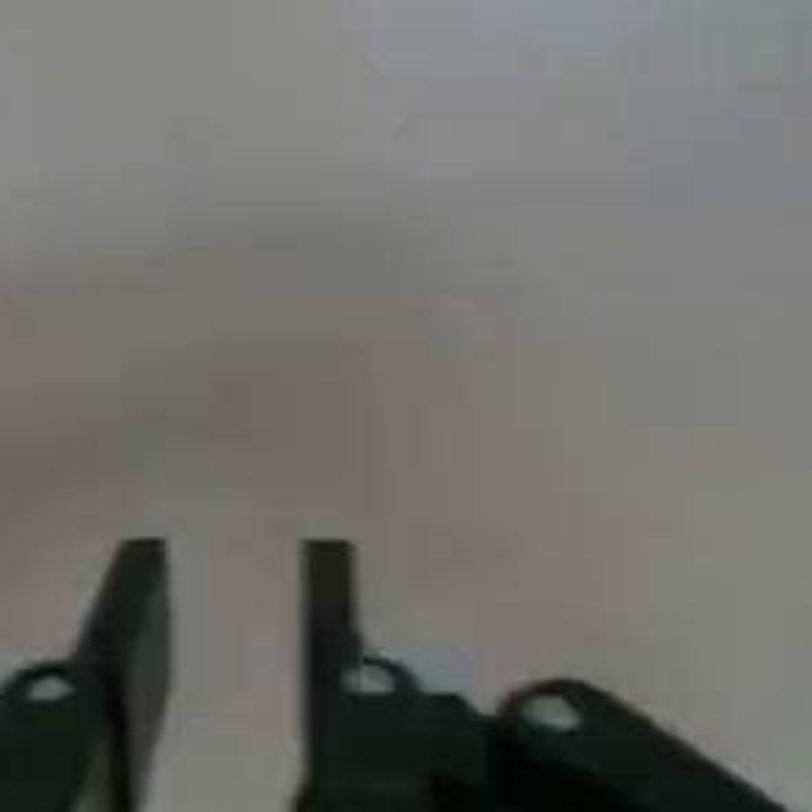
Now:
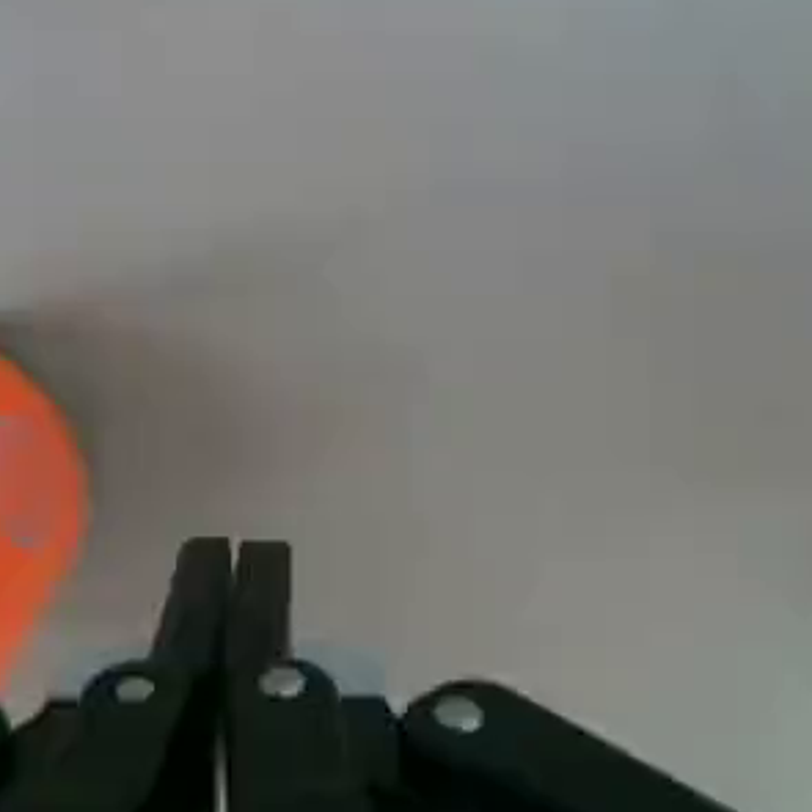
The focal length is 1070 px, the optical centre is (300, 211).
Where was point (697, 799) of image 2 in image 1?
on the gripper
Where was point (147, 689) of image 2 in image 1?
on the gripper
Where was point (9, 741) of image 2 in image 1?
on the gripper
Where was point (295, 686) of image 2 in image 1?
on the gripper
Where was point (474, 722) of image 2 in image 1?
on the gripper
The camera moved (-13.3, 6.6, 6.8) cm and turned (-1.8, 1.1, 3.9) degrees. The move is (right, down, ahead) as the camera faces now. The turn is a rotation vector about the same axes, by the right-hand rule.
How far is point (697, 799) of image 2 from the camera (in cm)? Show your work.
Same point in image 1: it moves with the camera, so can't triangulate
Estimated depth: about 8.8 cm
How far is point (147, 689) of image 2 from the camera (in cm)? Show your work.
Same point in image 1: it moves with the camera, so can't triangulate
Estimated depth: about 11.0 cm
